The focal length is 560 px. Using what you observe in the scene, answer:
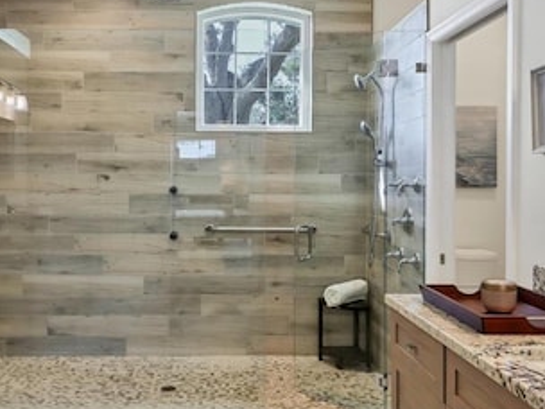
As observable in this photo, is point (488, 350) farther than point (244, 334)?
No

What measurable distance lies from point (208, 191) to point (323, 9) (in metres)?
1.57

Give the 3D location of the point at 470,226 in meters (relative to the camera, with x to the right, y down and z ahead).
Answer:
(1.40, 0.16, 4.19)

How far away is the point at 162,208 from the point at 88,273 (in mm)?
714

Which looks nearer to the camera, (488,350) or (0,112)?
(488,350)

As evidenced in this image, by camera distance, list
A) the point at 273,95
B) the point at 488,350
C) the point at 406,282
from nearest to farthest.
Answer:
the point at 488,350 → the point at 406,282 → the point at 273,95

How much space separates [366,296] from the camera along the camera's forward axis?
3987mm

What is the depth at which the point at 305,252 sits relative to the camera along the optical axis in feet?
13.4

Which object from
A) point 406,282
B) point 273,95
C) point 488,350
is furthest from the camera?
point 273,95

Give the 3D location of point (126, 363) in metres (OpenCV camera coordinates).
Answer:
(-1.05, 1.12, 3.91)

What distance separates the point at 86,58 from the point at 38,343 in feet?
6.89

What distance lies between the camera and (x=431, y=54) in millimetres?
3425

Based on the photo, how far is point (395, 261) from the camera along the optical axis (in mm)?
3704

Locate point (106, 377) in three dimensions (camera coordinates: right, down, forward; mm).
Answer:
(-1111, 1146, 3653)

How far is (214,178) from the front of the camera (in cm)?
400

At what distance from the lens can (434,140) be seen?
134 inches

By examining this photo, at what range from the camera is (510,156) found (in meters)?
2.55

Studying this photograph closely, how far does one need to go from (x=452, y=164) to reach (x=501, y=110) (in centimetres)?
106

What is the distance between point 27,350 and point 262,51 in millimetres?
2796

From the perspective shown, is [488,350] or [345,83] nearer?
[488,350]

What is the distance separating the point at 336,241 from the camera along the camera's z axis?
4102mm

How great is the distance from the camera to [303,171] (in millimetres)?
4051

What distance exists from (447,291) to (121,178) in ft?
8.45
